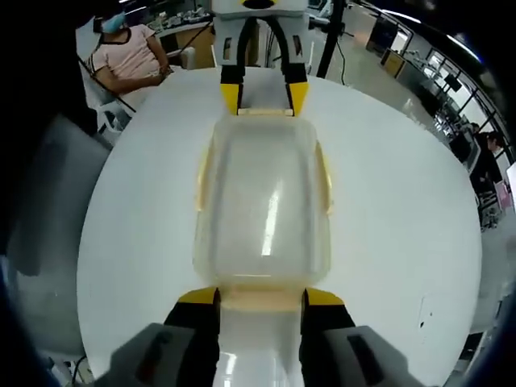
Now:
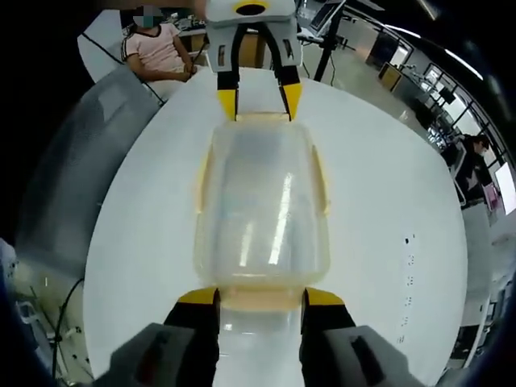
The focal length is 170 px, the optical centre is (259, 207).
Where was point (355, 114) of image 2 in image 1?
[381, 134]
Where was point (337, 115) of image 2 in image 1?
[359, 141]
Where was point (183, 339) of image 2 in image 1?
on the gripper
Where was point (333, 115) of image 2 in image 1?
[354, 143]
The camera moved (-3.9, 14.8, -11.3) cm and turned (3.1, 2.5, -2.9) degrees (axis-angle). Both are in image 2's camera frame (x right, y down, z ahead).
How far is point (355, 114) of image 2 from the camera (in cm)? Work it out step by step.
Match in image 1: (381, 134)
Lens distortion: too large to triangulate
Estimated depth ≈ 37.9 cm
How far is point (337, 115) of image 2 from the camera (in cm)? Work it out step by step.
Match in image 1: (359, 141)
Lens distortion: too large to triangulate
Estimated depth ≈ 35.8 cm
